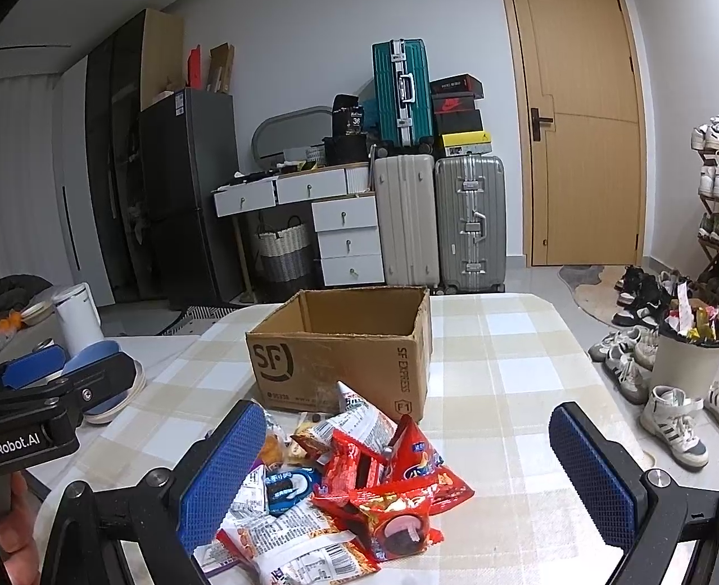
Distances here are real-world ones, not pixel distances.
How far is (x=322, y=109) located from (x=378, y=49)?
61.8cm

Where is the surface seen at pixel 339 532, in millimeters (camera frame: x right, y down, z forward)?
(-22, 185, 221)

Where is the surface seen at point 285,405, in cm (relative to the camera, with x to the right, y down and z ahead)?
(-9.5, 14.0, 41.2)

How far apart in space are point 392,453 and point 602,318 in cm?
158.5

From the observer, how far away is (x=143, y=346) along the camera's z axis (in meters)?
0.889

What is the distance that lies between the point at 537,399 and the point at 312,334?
0.277 meters

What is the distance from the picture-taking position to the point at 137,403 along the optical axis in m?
0.463

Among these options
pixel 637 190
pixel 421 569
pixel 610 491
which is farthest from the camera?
pixel 637 190

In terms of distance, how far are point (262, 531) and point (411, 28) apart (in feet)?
8.400

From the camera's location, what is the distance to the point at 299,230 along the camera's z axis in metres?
2.033

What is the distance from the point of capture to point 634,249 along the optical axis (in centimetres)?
198.6

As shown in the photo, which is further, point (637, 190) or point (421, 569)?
point (637, 190)

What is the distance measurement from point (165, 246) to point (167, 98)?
1.038 metres

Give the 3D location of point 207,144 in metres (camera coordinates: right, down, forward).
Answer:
(-1.042, -0.980, 1.995)

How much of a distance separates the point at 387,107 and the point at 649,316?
169.6cm

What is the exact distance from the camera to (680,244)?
151.2 centimetres

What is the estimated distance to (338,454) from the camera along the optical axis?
0.275 metres

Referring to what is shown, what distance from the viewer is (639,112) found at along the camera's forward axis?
1616mm

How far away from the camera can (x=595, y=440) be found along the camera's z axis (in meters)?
0.070

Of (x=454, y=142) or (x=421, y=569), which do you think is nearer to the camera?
(x=421, y=569)

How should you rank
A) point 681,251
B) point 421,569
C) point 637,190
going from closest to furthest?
point 421,569
point 681,251
point 637,190

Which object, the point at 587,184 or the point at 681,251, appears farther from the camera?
the point at 587,184

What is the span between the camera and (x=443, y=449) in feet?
1.053
